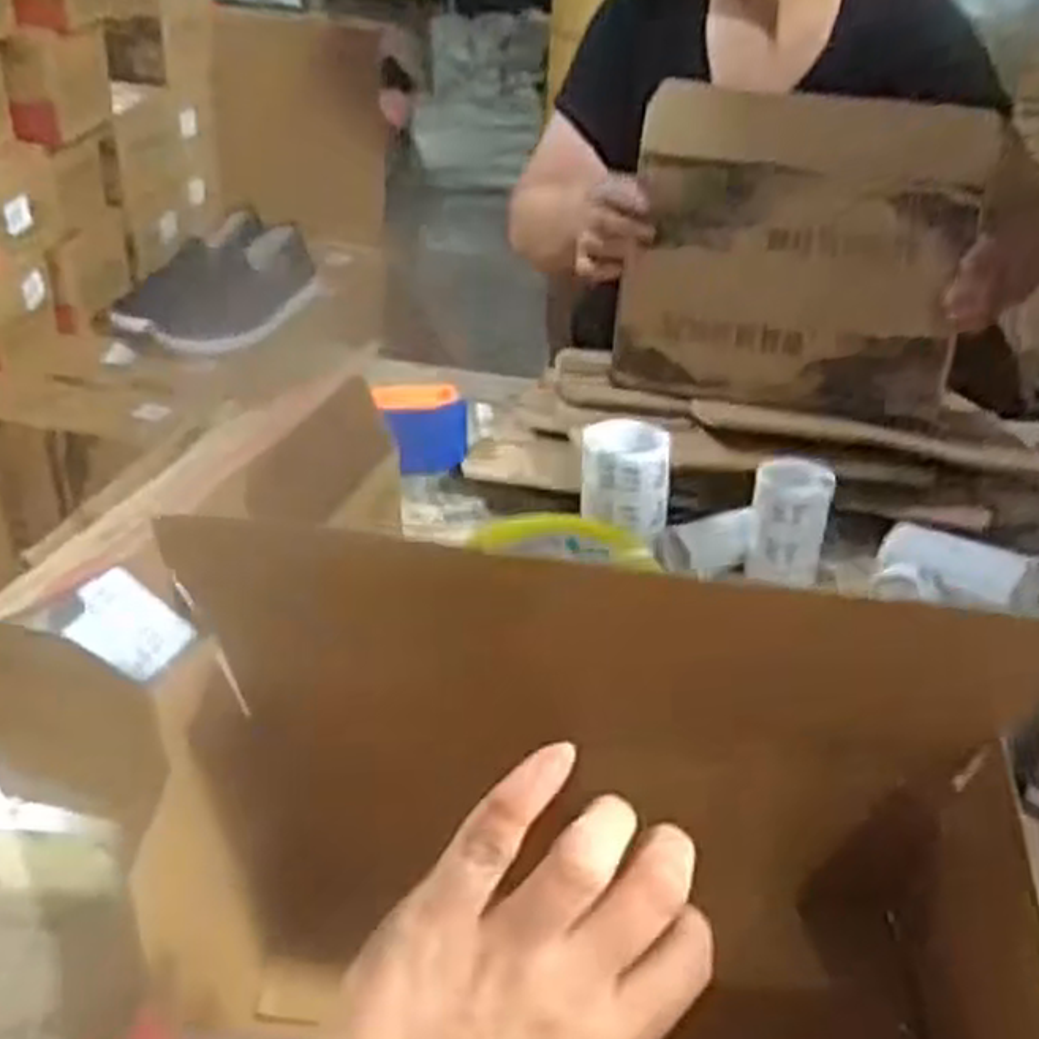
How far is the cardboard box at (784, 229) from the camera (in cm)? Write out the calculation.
Opposite edges: (639, 177), (980, 225)
Real size ≈ 31.2 cm
Size in the image = √((980 − 639)² + (225 − 177)²) = 344 px
Focal length ≈ 1160 px
Distance from the camera = focal length × real size ÷ size in the image = 1160 × 31.2 ÷ 344 = 105.2 cm
